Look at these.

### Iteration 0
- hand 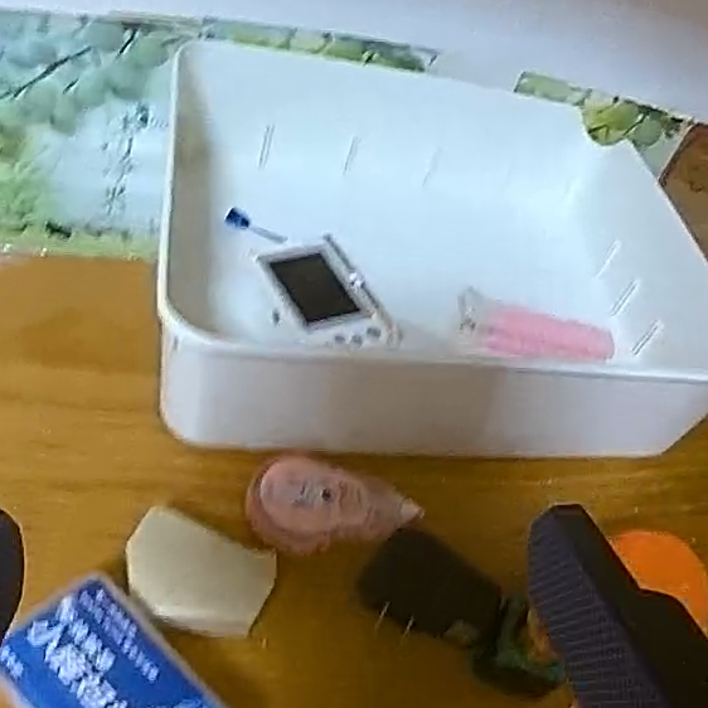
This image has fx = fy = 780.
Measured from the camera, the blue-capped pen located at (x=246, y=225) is 461 millimeters away.

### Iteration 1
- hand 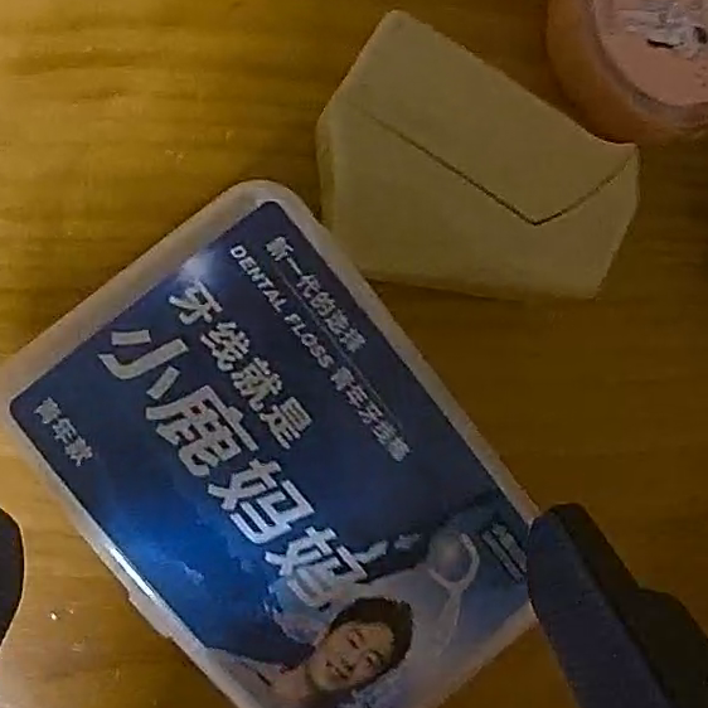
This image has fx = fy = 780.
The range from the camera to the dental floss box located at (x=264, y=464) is 111 millimeters.
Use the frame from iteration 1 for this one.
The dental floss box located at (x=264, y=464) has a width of 57 millimeters.
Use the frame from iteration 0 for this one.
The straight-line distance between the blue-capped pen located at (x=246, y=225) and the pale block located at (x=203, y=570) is 230 millimeters.
